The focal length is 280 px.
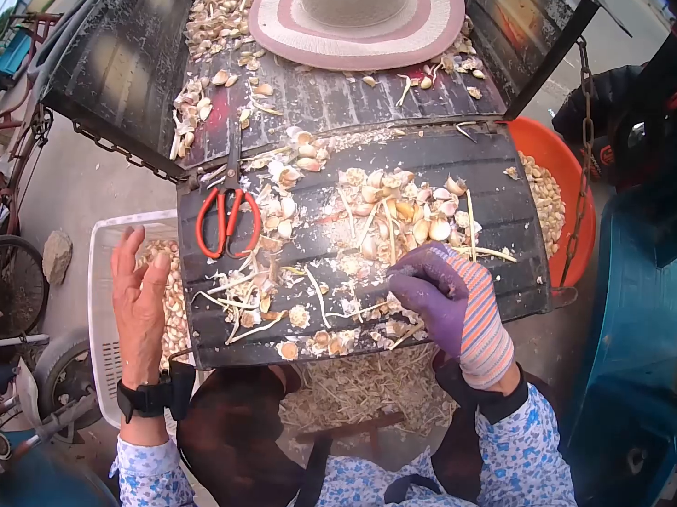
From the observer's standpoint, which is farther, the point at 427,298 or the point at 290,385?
the point at 290,385

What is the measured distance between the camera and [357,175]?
1.182 ft

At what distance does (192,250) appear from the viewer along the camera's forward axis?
0.38 m

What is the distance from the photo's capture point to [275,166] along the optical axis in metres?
0.37

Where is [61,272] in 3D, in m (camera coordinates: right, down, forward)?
(-1.265, 0.073, 0.823)

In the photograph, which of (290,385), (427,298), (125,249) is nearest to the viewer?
(427,298)

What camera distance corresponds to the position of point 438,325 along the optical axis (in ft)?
0.67

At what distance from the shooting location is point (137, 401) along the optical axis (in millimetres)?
193

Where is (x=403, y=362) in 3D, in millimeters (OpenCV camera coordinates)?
(171, 278, 679)

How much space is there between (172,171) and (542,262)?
1.887 feet

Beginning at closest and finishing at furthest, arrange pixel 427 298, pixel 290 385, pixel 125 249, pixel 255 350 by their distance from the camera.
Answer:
pixel 427 298
pixel 125 249
pixel 255 350
pixel 290 385

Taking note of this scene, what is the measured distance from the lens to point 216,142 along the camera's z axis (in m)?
0.38

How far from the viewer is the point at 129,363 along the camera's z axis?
20.2 cm

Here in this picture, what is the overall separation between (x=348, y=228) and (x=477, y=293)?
0.20 m

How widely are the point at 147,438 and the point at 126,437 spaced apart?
2.8 cm

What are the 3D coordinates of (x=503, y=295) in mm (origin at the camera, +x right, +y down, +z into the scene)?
(226, 55, 335)

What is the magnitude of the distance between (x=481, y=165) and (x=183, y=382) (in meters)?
0.48

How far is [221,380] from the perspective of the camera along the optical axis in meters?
0.40

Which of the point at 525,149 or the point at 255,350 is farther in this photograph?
the point at 525,149

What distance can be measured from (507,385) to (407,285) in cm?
13.1

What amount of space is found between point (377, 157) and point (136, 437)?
0.45 meters

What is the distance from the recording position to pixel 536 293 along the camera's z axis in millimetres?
335

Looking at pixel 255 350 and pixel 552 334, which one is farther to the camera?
pixel 552 334
